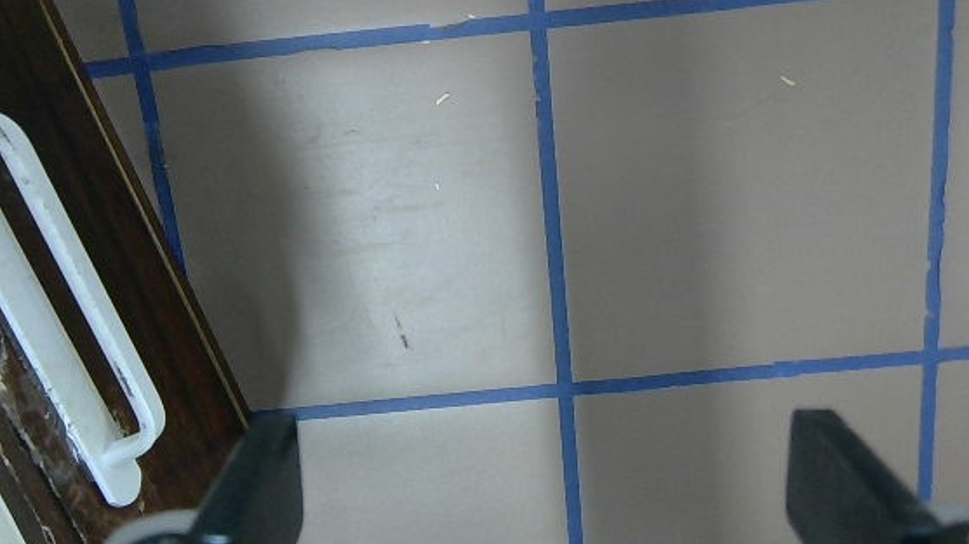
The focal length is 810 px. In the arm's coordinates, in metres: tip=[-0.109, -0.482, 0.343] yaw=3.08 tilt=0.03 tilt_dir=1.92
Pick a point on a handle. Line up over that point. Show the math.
Handle: at (110, 456)
Going straight down, the gripper lands at: (511, 163)
Gap right in the picture ≈ -0.181 m
Gap up in the picture ≈ -0.102 m
Picture right, in the arm's axes = (cos(yaw), sin(yaw)) = (cos(3.08), sin(3.08)) = (-0.998, 0.062)
Picture up, in the arm's axes = (-sin(yaw), cos(yaw)) = (-0.062, -0.998)
Move = gap right · picture right + gap up · picture up = -0.181 · (-0.998, 0.062) + (-0.102) · (-0.062, -0.998) = (0.187, 0.091) m
New position = tip + move = (-0.109, -0.482) + (0.187, 0.091) = (0.078, -0.391) m
Length of the move = √(0.187² + 0.091²) = 0.208 m
Already lined up (within 0.02 m)? 0.208 ≥ 0.02, so no
